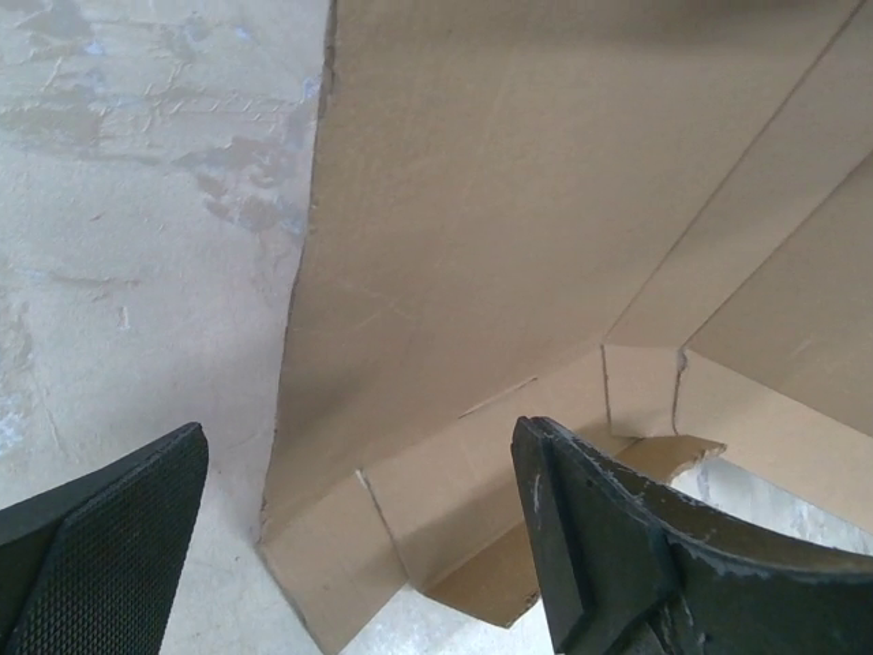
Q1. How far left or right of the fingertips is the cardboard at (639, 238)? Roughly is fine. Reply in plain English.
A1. Seen from the wrist camera, the cardboard at (639, 238) is offset from the fingertips by 12 cm to the right.

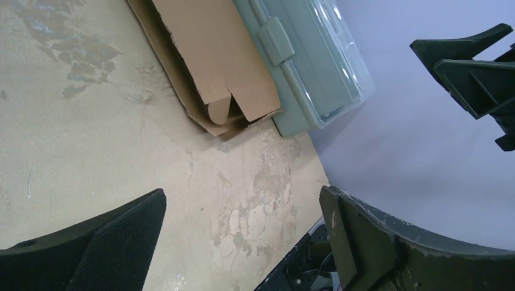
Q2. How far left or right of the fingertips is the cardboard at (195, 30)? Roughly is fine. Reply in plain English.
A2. Seen from the wrist camera, the cardboard at (195, 30) is offset from the fingertips by 10 cm to the left.

